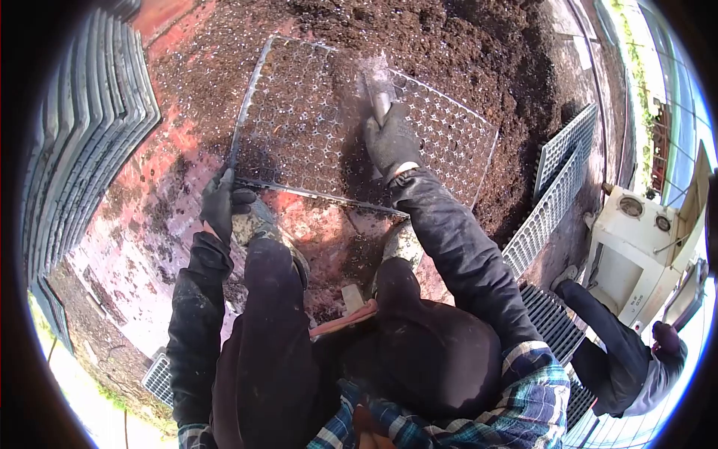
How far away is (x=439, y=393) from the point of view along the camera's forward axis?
150mm

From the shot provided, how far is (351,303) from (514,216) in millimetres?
551

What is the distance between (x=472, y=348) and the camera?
172 mm

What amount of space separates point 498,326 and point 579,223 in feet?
4.017

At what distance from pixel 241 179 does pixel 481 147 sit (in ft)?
1.623

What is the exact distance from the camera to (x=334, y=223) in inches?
18.69

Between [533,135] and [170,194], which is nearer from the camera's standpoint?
[170,194]

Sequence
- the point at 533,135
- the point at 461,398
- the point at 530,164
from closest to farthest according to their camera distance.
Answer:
the point at 461,398, the point at 533,135, the point at 530,164

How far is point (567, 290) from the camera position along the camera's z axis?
90.5cm

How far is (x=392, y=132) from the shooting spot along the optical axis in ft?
1.001

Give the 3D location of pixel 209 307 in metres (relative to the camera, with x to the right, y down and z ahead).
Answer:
(-0.226, 0.113, 0.245)

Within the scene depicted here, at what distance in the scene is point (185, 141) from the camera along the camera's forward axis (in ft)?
1.028

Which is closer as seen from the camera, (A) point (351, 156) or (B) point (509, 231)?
(A) point (351, 156)

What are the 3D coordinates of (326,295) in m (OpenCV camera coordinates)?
(-0.113, 0.171, 0.541)

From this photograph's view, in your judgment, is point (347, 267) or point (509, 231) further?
point (509, 231)

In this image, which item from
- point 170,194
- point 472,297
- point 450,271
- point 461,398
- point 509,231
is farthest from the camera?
point 509,231

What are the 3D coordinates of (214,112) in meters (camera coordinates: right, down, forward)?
(-0.287, -0.206, 0.306)

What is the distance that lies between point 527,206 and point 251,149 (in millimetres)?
778

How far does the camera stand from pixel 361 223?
0.494 meters

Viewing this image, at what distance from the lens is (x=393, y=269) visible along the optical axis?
1.359 ft

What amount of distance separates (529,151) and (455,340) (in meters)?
0.592

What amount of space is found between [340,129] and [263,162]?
5.58 inches

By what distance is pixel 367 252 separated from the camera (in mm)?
522
